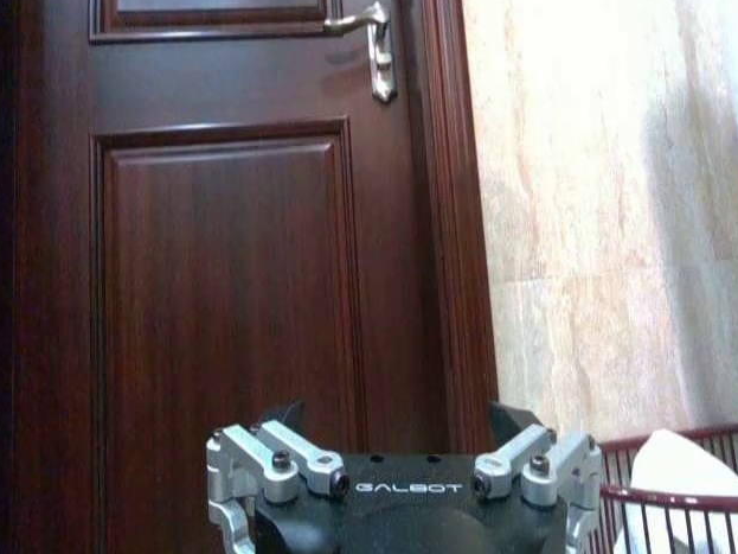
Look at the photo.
Q: In this picture, how far from the camera is the spot at pixel (117, 176), in cm? Reply in plain English.
A: About 64.8 centimetres from the camera.
Q: depth from camera for the spot at pixel (87, 328)
Give it in cm. Reply in plain English.
A: Approximately 61.7 centimetres.
Q: Which is nearer to the camera, would you say: the spot at pixel (443, 27) or the spot at pixel (713, 515)? Reply in plain English.
A: That's the spot at pixel (713, 515).
